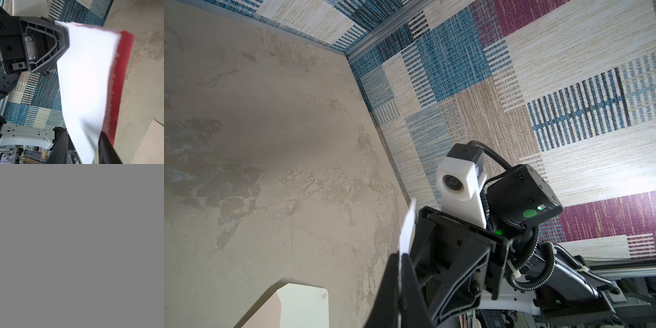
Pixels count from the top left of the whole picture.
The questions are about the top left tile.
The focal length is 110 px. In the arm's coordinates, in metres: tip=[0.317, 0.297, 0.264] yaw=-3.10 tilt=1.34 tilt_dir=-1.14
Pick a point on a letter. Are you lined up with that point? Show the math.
Letter: at (85, 83)
Going straight down, the gripper lands at: (88, 139)
Offset right in the picture ≈ 0.033 m (measured parallel to the ground, though from here the point appears left of the landing spot)
Offset up in the picture ≈ 0.031 m
Picture right, in the arm's axes = (cos(yaw), sin(yaw)) = (cos(-3.10), sin(-3.10)) = (-0.999, -0.042)
Picture up, in the arm's axes = (-sin(yaw), cos(yaw)) = (0.042, -0.999)
Move = offset right × picture right + offset up × picture up = 0.033 × (-0.999, -0.042) + 0.031 × (0.042, -0.999) = (-0.032, -0.032) m
Goal = tip + move = (0.317, 0.297) + (-0.032, -0.032) = (0.285, 0.265) m
Length of the move = √((-0.032)² + (-0.032)²) = 0.045 m
Lined up (within 0.02 m)? 0.045 ≥ 0.02, so no
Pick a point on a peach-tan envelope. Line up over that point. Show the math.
Peach-tan envelope: at (163, 145)
Going straight down, the gripper lands at: (88, 139)
Offset right in the picture ≈ -0.049 m (measured parallel to the ground, though from here the point appears right of the landing spot)
Offset up in the picture ≈ 0.014 m (measured parallel to the ground, though from here the point appears below the landing spot)
Picture right, in the arm's axes = (cos(yaw), sin(yaw)) = (cos(-3.10), sin(-3.10)) = (-0.999, -0.042)
Picture up, in the arm's axes = (-sin(yaw), cos(yaw)) = (0.042, -0.999)
Move = offset right × picture right + offset up × picture up = -0.049 × (-0.999, -0.042) + 0.014 × (0.042, -0.999) = (0.050, -0.012) m
Goal = tip + move = (0.317, 0.297) + (0.050, -0.012) = (0.367, 0.285) m
Length of the move = √(0.050² + (-0.012)²) = 0.051 m
Lined up before the move (within 0.02 m)? 0.051 ≥ 0.02, so no
